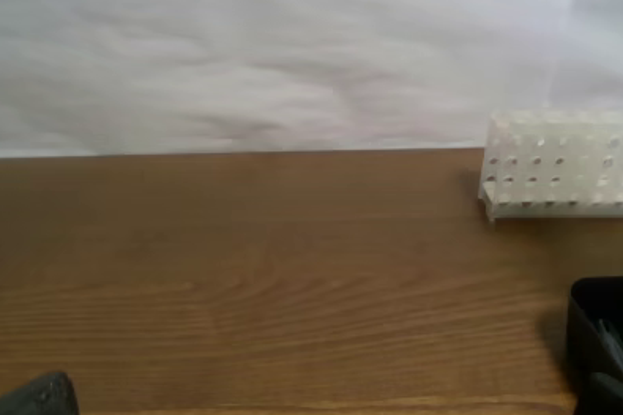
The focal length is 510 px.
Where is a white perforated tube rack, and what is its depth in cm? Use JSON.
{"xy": [585, 169], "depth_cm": 46.2}
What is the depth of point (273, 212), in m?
0.509
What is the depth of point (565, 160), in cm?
45.8
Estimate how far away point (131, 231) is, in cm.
48.1
